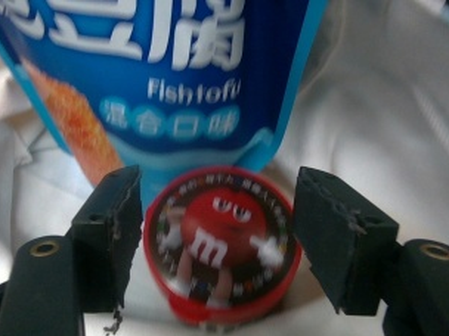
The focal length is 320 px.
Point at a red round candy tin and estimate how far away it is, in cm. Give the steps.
Pixel: (223, 249)
Edge pixels: (203, 170), (240, 322)
Span in the image = sqrt((240 - 203)^2 + (322 - 170)^2) = 156 px
Physical span: about 6.4 cm
Depth = focal length * physical span / span in the image = 320 * 6.4 / 156 = 13.1 cm
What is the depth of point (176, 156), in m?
0.144
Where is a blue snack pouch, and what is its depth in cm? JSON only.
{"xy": [158, 80], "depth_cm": 11.8}
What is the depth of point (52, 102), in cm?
15.5
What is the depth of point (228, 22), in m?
0.101
